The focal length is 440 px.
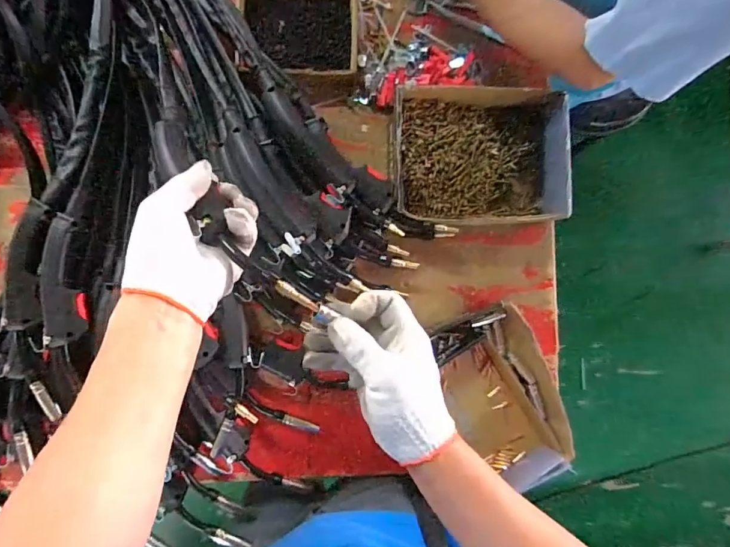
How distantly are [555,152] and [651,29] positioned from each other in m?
0.18

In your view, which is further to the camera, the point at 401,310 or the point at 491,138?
the point at 491,138

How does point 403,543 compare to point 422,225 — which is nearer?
point 403,543

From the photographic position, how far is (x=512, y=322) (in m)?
0.66

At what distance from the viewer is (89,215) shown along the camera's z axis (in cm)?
55.4

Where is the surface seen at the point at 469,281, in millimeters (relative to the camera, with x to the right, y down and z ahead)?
(164, 13, 717)

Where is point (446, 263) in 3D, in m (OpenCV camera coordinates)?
(0.128, -0.017, 0.711)

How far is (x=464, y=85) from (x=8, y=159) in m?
0.69

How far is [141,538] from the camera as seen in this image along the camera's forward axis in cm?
31.5

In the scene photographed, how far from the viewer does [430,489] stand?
14.71 inches

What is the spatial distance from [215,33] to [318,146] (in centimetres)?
21.2

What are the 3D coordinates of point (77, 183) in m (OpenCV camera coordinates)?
(-0.367, -0.115, 0.542)

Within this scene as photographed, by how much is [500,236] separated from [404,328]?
1.246 ft

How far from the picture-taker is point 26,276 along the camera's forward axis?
0.52 m

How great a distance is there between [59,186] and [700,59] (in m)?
0.77

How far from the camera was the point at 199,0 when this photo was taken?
59.2 cm

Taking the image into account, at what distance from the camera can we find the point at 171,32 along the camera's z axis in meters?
0.60

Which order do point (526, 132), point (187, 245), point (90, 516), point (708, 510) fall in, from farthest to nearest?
point (708, 510), point (526, 132), point (187, 245), point (90, 516)

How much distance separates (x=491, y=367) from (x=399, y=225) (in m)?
0.24

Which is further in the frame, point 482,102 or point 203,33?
point 482,102

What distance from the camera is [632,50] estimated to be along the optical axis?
55.2cm

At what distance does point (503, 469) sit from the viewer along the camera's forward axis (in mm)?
654

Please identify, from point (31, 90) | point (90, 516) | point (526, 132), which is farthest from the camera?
point (526, 132)
